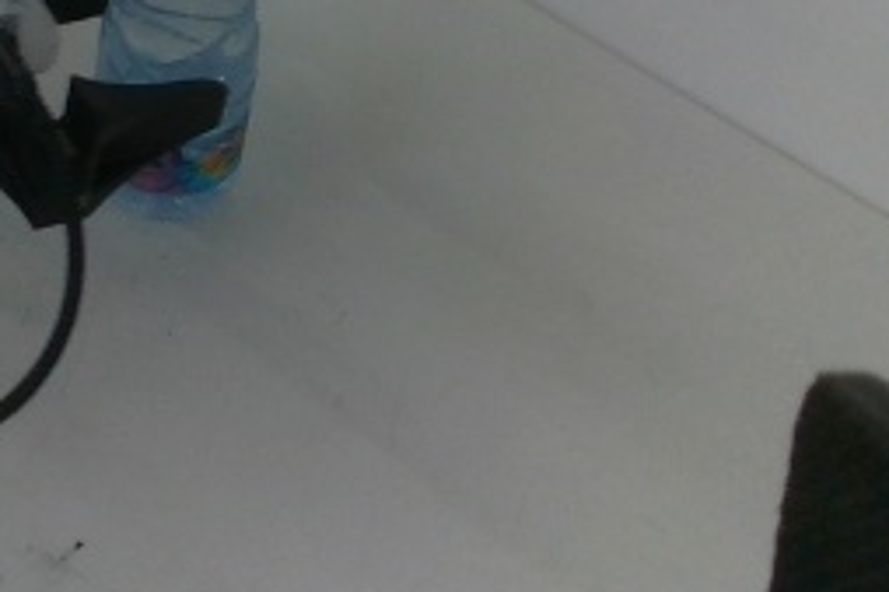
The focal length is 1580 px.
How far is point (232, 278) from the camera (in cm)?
67.4
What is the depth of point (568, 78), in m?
0.773
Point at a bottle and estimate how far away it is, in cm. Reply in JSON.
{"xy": [183, 54], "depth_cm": 58.7}
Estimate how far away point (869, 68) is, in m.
0.683
